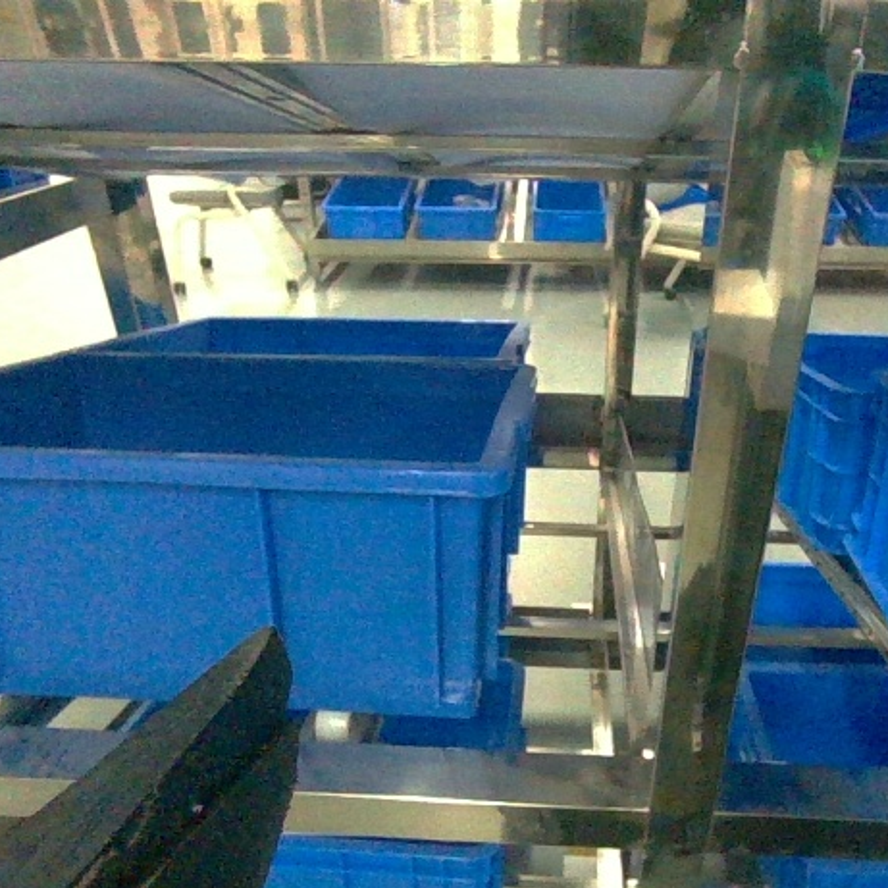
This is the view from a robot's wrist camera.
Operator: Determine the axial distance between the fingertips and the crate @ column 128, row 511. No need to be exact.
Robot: 30 cm
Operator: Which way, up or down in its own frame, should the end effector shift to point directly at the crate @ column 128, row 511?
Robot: down
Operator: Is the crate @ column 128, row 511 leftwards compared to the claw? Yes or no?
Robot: yes
